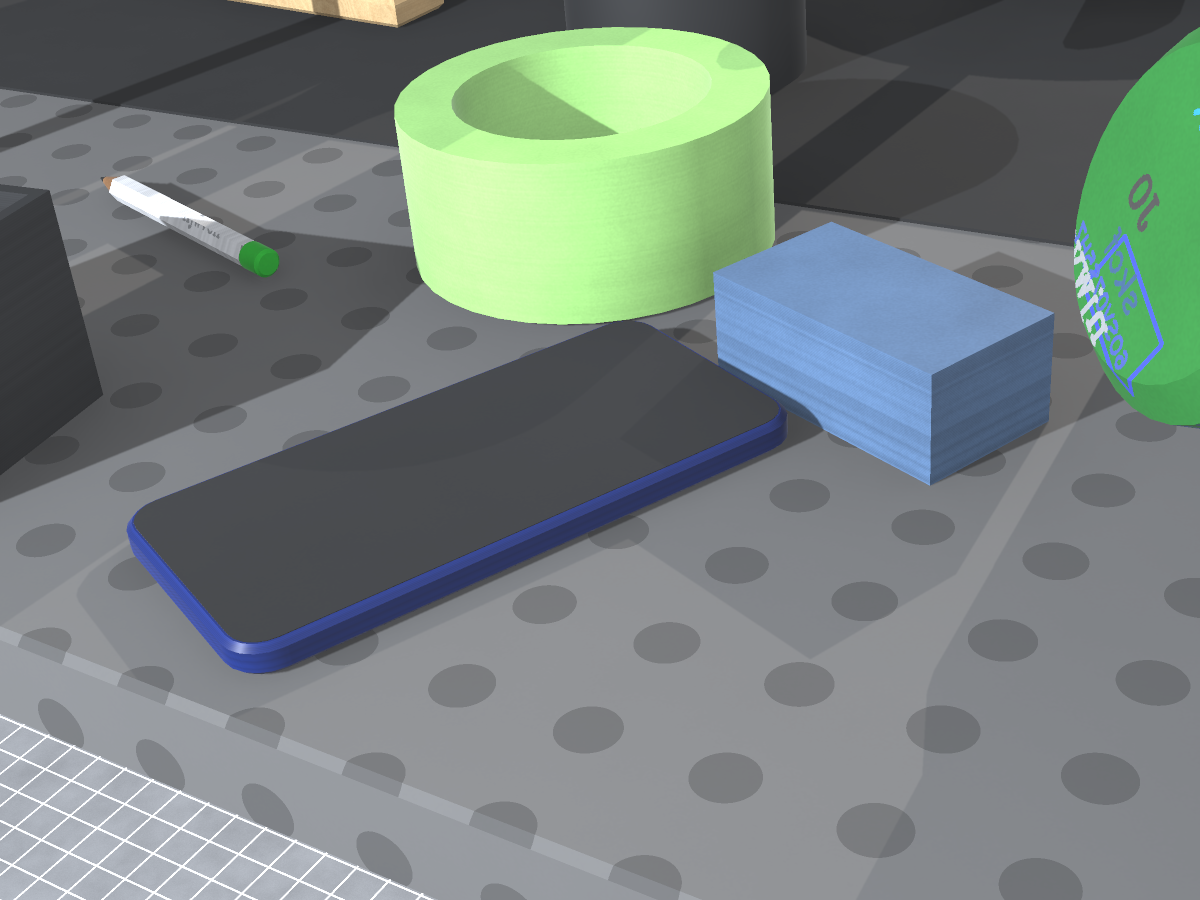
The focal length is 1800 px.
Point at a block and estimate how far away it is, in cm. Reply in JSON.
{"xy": [886, 349], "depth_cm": 41.6}
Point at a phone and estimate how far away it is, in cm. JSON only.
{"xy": [445, 491], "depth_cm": 42.0}
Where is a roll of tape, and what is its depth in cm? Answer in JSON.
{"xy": [587, 195], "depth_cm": 48.1}
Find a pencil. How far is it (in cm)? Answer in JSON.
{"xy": [194, 225], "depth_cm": 56.7}
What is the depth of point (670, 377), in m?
0.46
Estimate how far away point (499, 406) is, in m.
0.45
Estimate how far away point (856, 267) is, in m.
0.45
